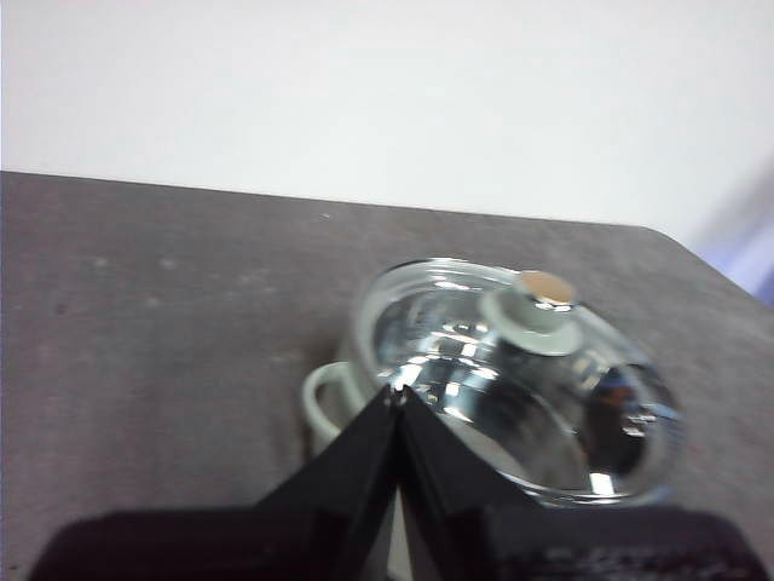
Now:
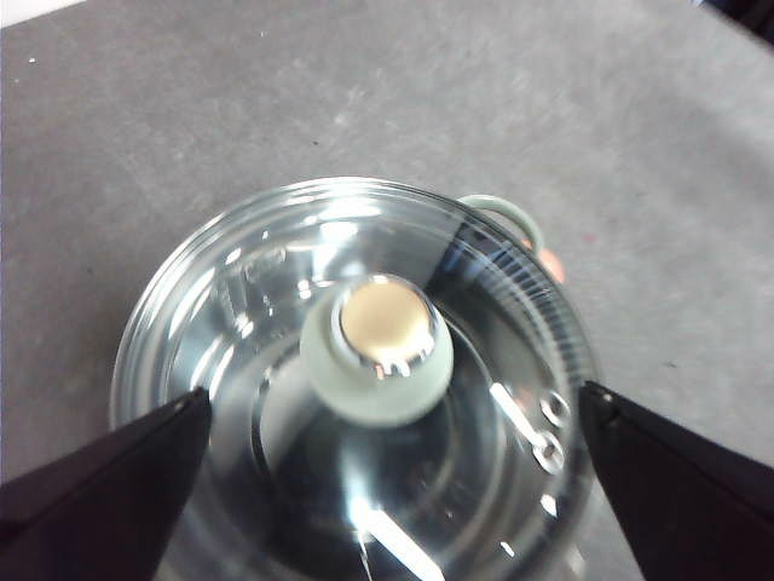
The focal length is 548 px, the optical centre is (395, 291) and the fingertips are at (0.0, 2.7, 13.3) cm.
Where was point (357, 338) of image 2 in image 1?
[531, 289]
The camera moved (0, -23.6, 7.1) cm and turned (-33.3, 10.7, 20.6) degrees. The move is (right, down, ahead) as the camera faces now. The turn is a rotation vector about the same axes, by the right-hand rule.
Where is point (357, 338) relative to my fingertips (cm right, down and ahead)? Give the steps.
Match in image 1: (531, 289)
Lens distortion: small
Without the rotation = (531, 289) rotated by (33.3, -10.7, -20.6) degrees = (366, -101)
Shift in y = -101 - 338 = -439 px
Pixels from centre = -101 - 291 = -392 px
Depth = (focal length · move down - pixels from centre · move ahead) / shift = (548 · (-23.6) - (-392) · 7.1) / (-439) = (-12932.8 - (-2783.2)) / (-439) = -10149.6 / (-439) = 23.1 cm
Right of the camera = (x - centre x) · depth / focal length = (357 - 395) · 23.1 / 548 = -1.6 cm
Down from the camera = (y - centre y) · depth / focal length = (338 - 291) · 23.1 / 548 = 2.0 cm
Offset = (right, down, depth) - fingertips = (-1.6, 2.0, 23.1) - (0.0, 2.7, 13.3) = (-1.6, -0.7, 9.8) cm
Between the fingers? no
